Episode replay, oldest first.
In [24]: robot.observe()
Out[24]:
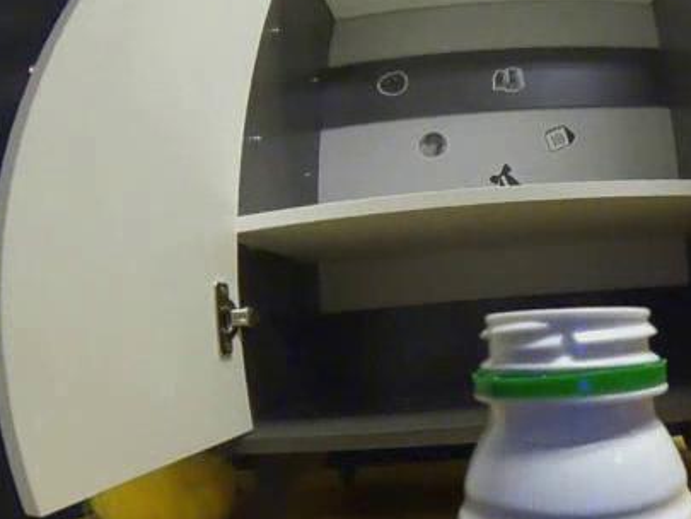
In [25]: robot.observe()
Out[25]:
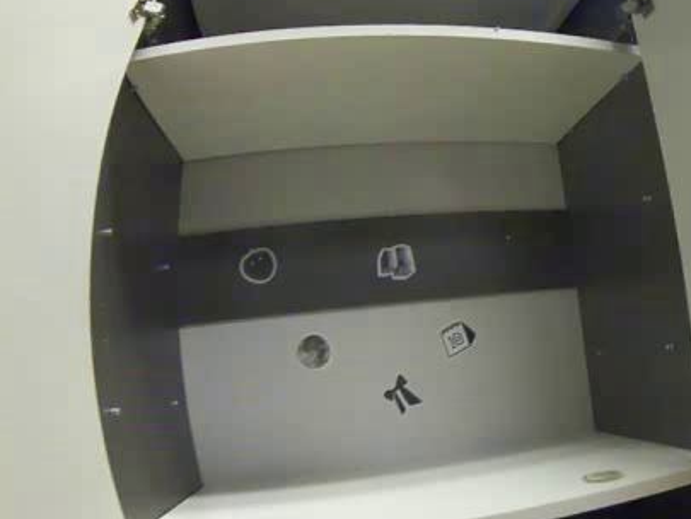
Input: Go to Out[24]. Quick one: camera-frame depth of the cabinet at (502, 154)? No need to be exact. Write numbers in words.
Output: seven hundred thirty-two millimetres
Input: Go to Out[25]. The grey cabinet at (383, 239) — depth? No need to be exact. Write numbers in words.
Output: six hundred eighty-one millimetres
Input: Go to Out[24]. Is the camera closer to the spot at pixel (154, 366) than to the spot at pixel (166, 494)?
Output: yes
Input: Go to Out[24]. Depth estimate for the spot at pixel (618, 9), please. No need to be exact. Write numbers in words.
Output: seven hundred eighteen millimetres
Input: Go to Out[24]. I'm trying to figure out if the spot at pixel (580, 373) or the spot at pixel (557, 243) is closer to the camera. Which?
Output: the spot at pixel (580, 373)
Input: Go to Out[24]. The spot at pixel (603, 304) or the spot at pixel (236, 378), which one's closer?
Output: the spot at pixel (236, 378)
